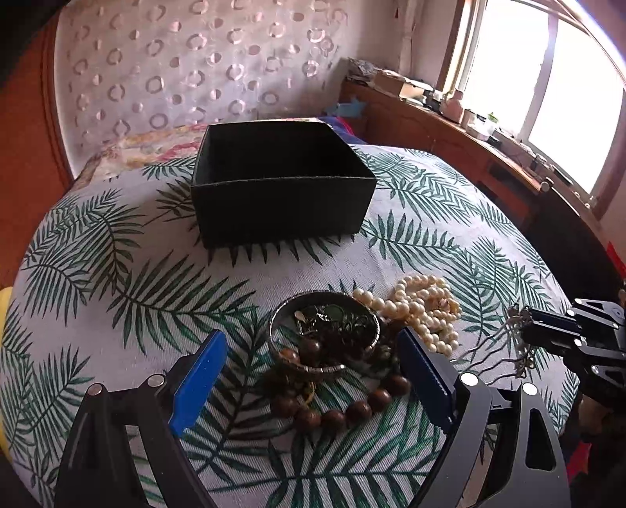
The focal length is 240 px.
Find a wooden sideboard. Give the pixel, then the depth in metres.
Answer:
(449, 129), 1.061 metres

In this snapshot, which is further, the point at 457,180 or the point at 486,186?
the point at 486,186

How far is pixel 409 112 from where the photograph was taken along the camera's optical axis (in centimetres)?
126.2

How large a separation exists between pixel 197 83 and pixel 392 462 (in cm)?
210.2

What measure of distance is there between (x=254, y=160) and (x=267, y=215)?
4.45 inches

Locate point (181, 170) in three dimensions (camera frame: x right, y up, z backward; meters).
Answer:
(-0.155, 0.113, -0.238)

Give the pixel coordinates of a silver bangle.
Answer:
(324, 332)

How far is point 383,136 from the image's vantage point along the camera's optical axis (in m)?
1.541

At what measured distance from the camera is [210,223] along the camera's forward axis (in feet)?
0.490

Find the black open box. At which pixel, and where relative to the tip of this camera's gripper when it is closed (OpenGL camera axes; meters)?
[282,183], offset (-0.019, 0.086, -0.012)

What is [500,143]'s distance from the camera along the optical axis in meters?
1.033

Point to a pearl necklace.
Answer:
[423,312]

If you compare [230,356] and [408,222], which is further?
[408,222]

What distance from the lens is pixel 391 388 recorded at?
0.116 meters

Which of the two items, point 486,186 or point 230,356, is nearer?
point 230,356

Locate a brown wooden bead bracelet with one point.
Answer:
(333,414)

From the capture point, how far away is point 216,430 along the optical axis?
95 millimetres

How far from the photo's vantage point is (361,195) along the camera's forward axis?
0.168 meters

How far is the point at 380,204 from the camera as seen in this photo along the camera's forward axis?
0.242 m

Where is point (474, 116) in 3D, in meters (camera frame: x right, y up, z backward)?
(1.039, 0.964, -1.058)

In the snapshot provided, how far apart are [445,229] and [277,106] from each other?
2006mm

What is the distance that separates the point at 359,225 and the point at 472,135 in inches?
55.31
